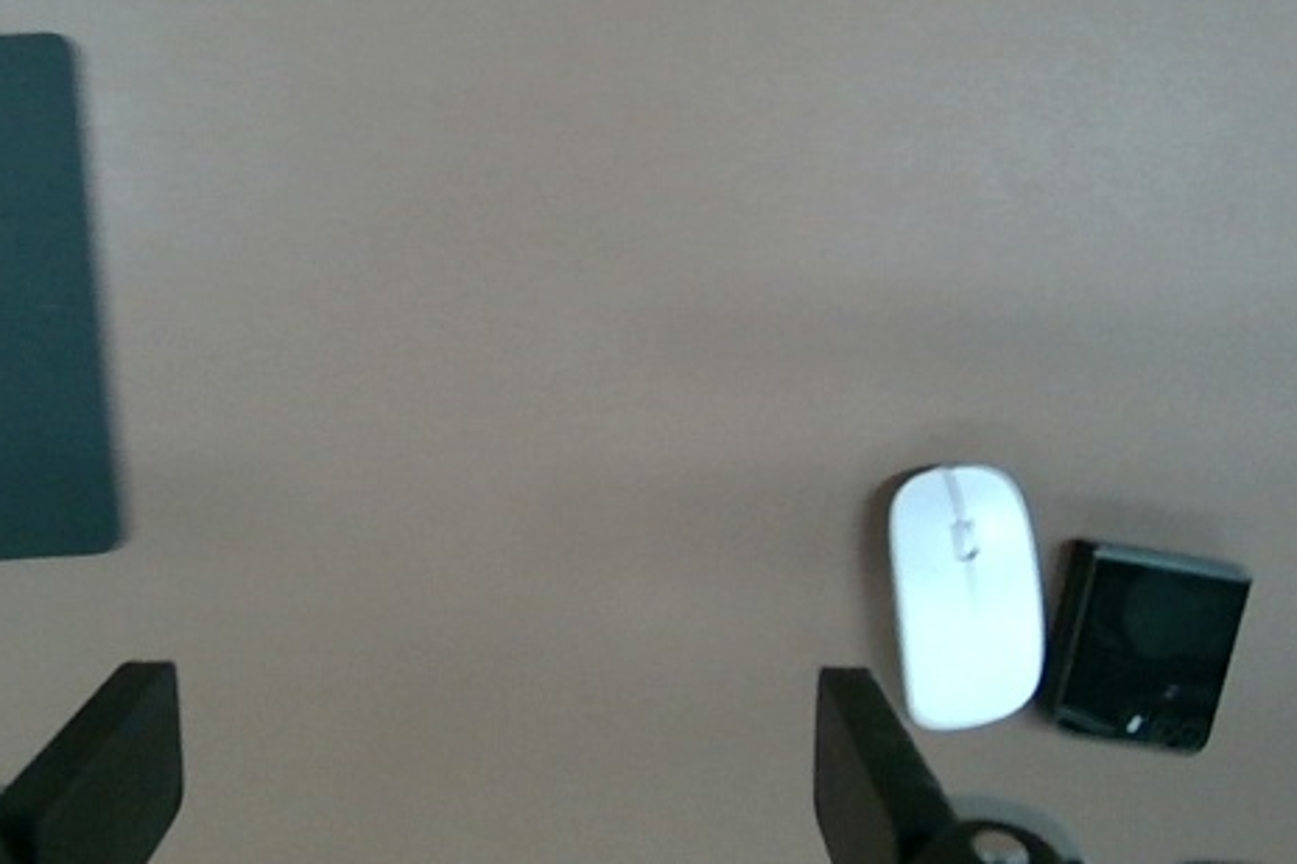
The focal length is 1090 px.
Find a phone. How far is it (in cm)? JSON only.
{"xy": [1150, 644], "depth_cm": 46.1}
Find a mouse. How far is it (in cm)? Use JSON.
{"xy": [968, 594], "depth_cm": 43.8}
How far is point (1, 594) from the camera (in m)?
0.44
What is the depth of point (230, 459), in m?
0.44
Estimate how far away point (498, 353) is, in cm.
44.1
